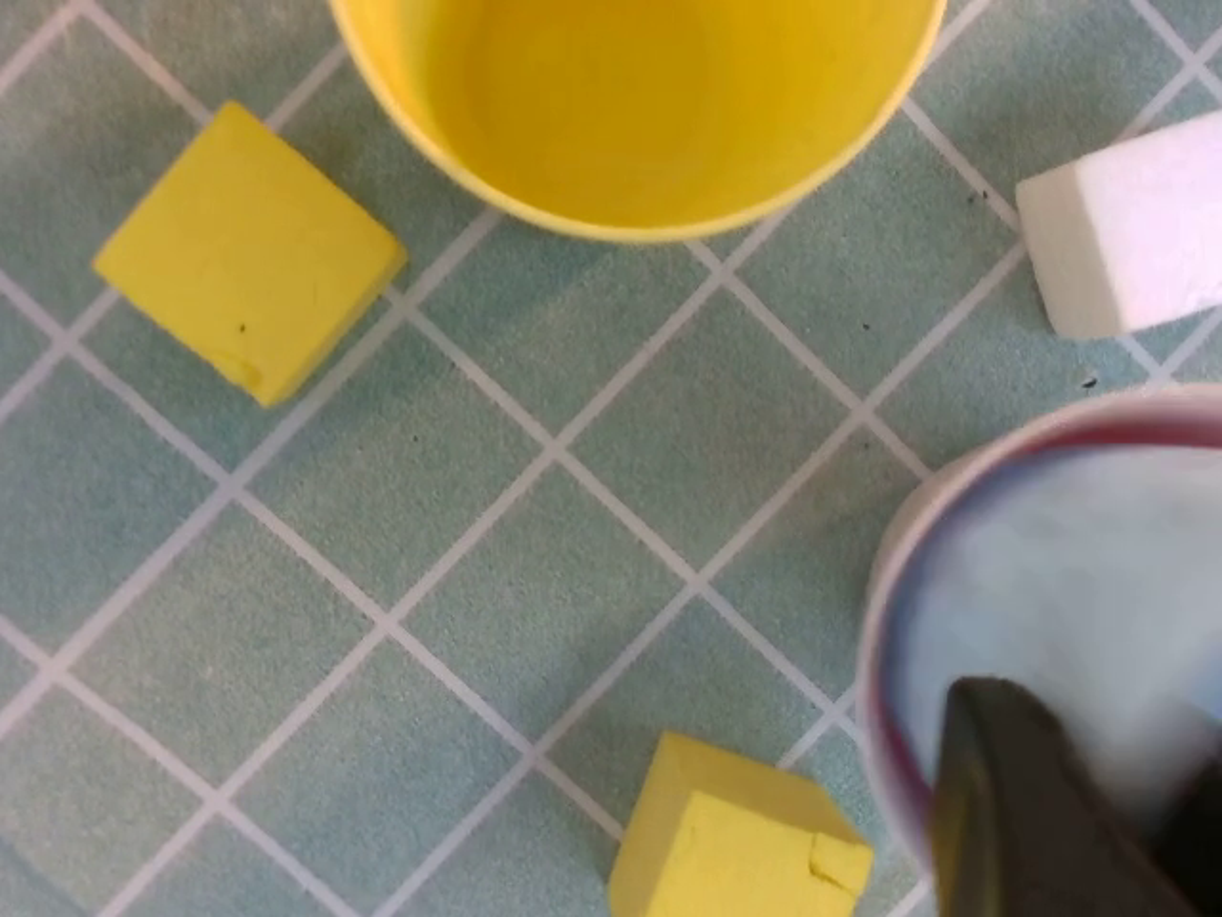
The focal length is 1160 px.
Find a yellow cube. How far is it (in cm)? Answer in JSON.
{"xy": [249, 256], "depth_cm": 19.0}
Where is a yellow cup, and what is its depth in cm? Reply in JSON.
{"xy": [604, 119], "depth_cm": 22.9}
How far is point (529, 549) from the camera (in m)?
0.23
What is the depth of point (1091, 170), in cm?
21.0
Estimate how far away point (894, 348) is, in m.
0.24
